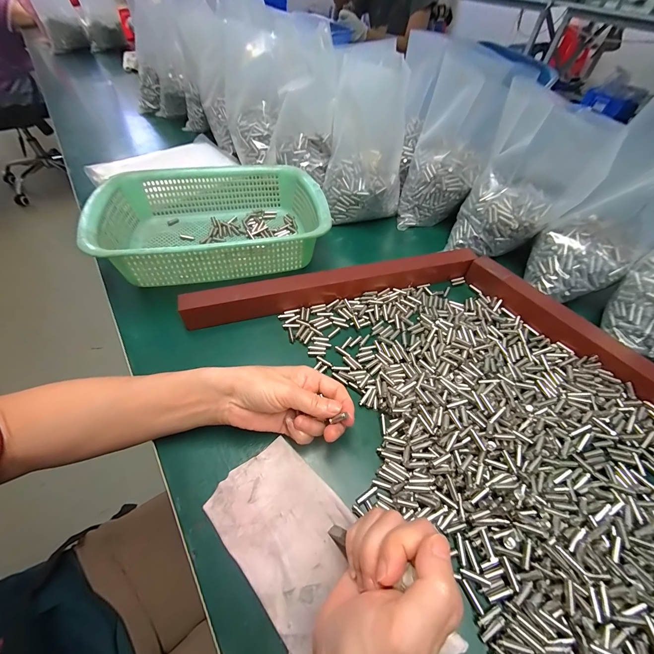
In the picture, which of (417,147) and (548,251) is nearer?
(548,251)

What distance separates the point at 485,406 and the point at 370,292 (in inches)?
7.61

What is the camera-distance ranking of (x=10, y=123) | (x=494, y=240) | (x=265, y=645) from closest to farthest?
(x=265, y=645)
(x=494, y=240)
(x=10, y=123)

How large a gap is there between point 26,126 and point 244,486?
2.449 meters

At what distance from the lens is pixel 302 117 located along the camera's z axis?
1.579ft

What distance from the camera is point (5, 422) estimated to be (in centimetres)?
24.4

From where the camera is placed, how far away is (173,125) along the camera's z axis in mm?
793

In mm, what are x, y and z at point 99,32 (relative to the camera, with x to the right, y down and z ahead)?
(-843, -1094, 1108)

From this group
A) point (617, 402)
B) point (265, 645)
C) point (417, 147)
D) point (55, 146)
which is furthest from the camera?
point (55, 146)

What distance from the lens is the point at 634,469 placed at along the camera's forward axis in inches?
11.04

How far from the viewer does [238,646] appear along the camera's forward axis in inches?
7.90

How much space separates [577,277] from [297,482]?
41.4 cm

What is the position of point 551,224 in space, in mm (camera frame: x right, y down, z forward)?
(300, -138, 399)

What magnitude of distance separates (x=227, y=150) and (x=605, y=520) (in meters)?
0.830

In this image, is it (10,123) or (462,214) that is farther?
(10,123)

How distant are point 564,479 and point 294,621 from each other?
0.255m

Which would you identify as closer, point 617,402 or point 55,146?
point 617,402

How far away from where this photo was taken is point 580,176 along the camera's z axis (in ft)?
1.198

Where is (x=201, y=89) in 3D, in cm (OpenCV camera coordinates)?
(-28.3, -53.6, 67.2)

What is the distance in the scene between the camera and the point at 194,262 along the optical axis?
361 millimetres

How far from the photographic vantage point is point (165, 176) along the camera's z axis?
46.0 centimetres

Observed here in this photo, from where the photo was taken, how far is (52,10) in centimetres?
109.0

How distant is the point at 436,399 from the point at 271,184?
431mm
